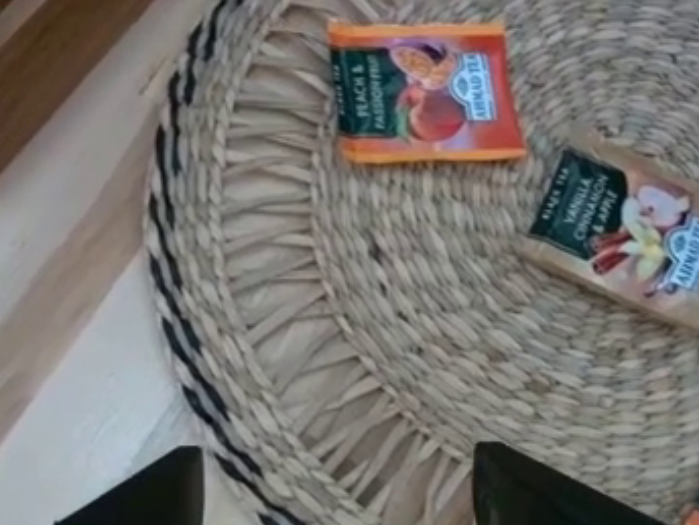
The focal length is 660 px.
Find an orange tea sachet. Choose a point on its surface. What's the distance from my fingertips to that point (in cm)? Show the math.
Where the fingertips would meet: at (343, 477), depth ≈ 11.0 cm
Orange tea sachet: at (421, 74), depth ≈ 26.6 cm
Forward = object depth - fingertip depth = 26.6 - 11.0 = 15.6 cm
Right of the fingertips ≈ 4.6 cm
Down from the fingertips ≈ -13.6 cm
Distance = sqrt(forward^2 + right^2 + down^2) = sqrt(15.6^2 + 4.6^2 + (-13.6)^2) = 21.2 cm
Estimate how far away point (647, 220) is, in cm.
25.3
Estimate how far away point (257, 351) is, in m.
0.24
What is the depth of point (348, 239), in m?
0.26
